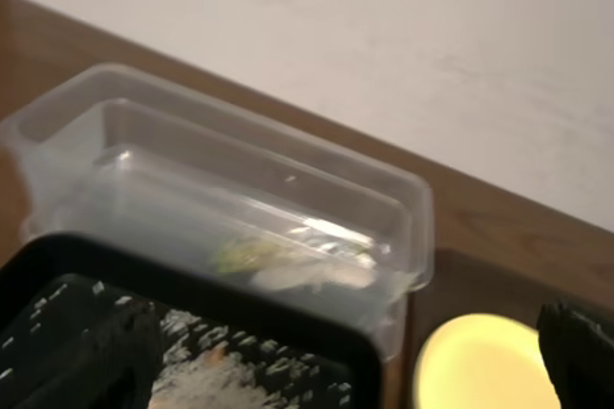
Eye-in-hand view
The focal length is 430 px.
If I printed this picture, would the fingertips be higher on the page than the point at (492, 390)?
yes

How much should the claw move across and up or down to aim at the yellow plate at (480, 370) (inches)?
right by 4.6 inches; down by 9.8 inches

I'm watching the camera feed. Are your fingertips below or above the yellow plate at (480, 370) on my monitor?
above

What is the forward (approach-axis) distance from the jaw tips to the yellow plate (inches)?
approx. 7.5 inches

